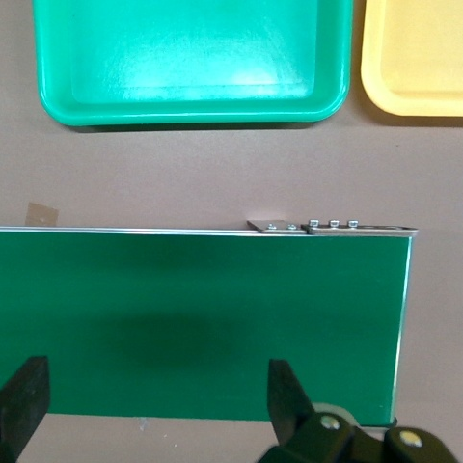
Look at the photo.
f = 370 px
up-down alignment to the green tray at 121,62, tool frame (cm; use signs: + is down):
-18.8
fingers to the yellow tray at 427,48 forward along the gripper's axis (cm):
16.6
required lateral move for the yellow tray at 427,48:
right
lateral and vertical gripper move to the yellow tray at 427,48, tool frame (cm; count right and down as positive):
(21.3, -19.5)
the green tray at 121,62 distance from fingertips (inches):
10.4
